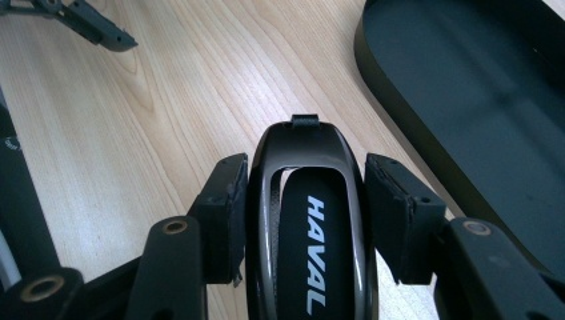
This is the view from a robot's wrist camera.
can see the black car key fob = Yes.
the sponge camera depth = Sponge not visible.
